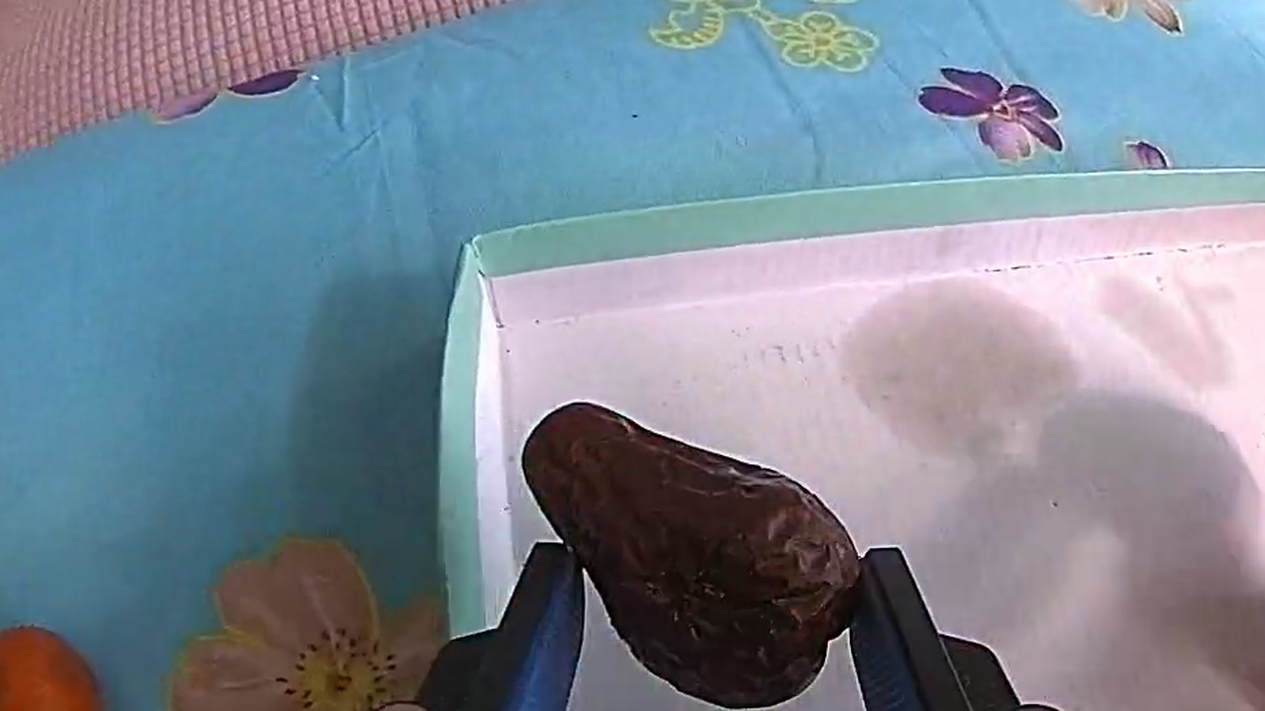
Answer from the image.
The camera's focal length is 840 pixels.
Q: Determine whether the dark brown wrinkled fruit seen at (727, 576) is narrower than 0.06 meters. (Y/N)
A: Y
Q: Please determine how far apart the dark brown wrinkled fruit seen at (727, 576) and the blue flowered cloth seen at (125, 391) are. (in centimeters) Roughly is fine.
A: I'd say 17 centimeters.
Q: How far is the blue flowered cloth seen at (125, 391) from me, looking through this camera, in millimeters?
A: About 183 millimeters.
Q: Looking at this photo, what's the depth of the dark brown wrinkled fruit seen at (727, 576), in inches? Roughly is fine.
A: Around 4 inches.
